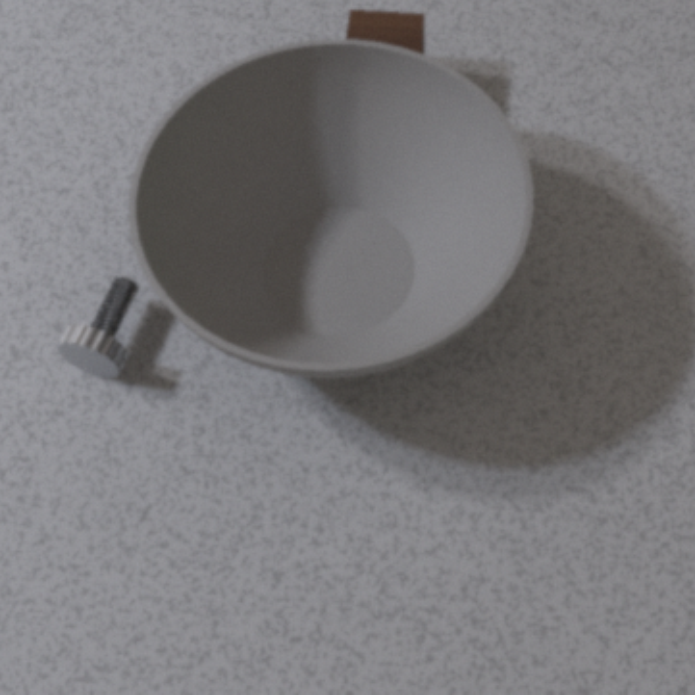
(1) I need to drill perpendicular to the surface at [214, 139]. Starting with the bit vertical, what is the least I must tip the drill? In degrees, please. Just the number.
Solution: 57
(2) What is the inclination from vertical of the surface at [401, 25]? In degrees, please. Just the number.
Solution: 90
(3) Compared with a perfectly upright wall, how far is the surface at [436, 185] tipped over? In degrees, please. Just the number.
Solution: 45
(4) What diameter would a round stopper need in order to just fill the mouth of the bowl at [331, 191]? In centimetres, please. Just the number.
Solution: 13
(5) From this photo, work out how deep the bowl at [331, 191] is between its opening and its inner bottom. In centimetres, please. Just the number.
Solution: 5
